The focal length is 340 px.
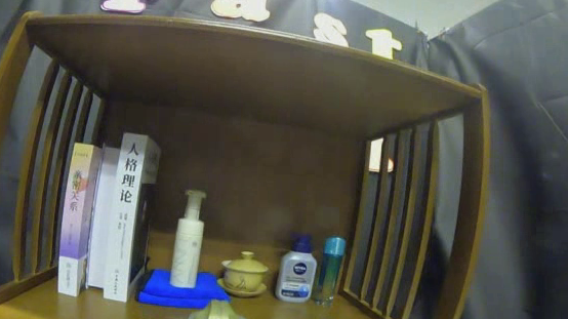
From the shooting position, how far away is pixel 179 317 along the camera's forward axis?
1.256ft

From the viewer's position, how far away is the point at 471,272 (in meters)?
0.31

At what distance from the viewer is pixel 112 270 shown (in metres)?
0.39

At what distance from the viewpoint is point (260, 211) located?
2.074ft

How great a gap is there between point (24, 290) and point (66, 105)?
32.1cm

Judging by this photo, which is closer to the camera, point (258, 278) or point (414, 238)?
point (414, 238)

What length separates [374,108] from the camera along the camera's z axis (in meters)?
0.49

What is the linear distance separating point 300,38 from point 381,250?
38.9cm

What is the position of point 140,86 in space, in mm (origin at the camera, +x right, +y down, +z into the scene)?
(-227, -141, 501)

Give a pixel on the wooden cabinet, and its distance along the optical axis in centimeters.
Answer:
(242, 70), 41.4 centimeters

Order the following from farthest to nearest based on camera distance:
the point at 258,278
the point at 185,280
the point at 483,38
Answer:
the point at 483,38 → the point at 258,278 → the point at 185,280

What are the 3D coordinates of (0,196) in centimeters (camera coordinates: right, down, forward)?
(-77.1, 9.0, 67.5)

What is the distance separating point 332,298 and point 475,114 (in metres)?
0.42

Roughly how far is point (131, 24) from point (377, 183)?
0.52 m

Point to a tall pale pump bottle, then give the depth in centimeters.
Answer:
(189, 238), 49.3 centimeters

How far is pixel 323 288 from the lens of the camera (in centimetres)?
54.7

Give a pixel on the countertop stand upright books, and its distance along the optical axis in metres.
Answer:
(109, 217), 0.417 metres

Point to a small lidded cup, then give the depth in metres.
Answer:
[245,274], 0.512 metres

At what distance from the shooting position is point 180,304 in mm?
418

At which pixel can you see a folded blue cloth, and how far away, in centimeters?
[168, 294], 42.0 centimeters

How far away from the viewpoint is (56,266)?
0.42 metres

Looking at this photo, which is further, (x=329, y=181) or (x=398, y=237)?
(x=329, y=181)

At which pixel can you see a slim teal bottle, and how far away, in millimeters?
(331, 271), 550 millimeters
